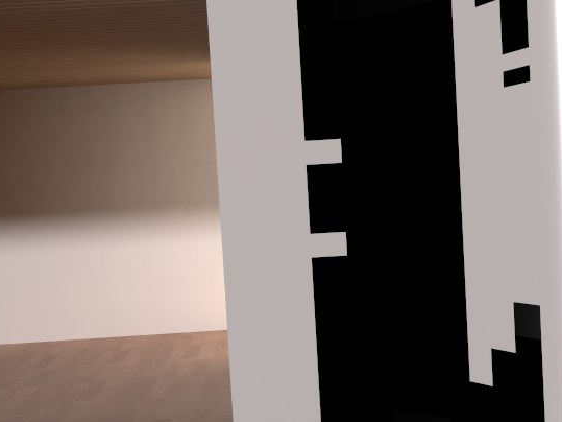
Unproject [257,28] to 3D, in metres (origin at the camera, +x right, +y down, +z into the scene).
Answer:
(-0.09, -0.69, 3.54)

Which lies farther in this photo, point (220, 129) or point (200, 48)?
point (200, 48)

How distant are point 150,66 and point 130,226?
216 cm

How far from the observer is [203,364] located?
27.3ft

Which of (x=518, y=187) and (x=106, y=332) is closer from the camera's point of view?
(x=518, y=187)

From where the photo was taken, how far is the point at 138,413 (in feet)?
22.2

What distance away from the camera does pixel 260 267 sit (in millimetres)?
3578

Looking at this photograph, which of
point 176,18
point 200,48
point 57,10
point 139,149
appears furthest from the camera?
point 139,149

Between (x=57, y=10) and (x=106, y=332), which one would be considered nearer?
(x=57, y=10)

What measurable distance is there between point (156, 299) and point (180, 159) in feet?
5.01

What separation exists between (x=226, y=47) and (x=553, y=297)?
1596mm

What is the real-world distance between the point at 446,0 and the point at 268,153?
899 mm

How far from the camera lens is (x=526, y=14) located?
354 cm

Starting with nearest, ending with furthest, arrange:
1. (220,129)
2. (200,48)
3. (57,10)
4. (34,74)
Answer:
(220,129) < (57,10) < (200,48) < (34,74)

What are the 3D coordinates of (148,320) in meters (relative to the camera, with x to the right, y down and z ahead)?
(-1.43, 1.18, 10.01)

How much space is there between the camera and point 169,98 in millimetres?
9897

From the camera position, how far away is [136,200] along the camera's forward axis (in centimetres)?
995

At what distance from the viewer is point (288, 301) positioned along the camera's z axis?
3587mm

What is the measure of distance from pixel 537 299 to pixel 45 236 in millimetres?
7272

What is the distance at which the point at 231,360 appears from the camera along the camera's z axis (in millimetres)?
3594

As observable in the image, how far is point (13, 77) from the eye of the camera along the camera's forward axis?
8.75 meters

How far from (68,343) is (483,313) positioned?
700cm

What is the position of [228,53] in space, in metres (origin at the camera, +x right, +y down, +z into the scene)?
(-0.20, -0.60, 3.54)
